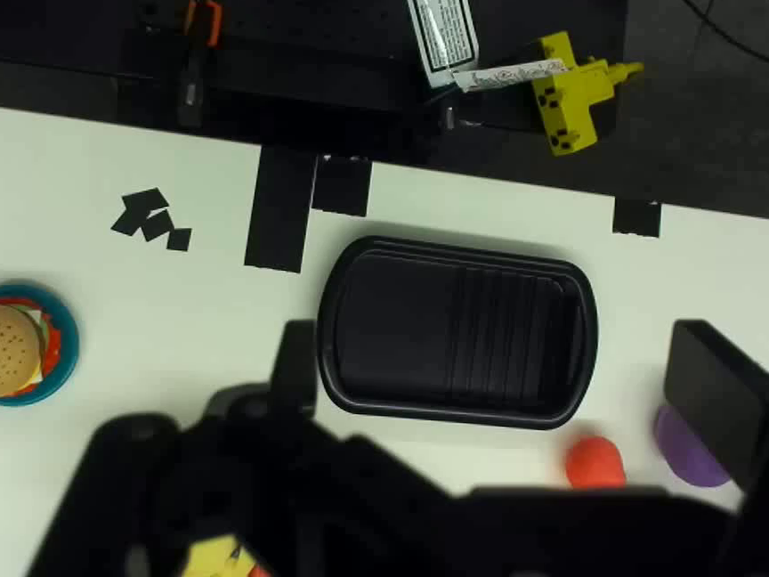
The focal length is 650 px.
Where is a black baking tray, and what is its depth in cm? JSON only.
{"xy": [456, 326], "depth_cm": 60.2}
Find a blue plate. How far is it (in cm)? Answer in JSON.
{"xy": [21, 290], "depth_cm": 54.0}
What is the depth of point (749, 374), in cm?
13.0
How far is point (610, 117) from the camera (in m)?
0.623
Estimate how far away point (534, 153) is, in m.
1.415
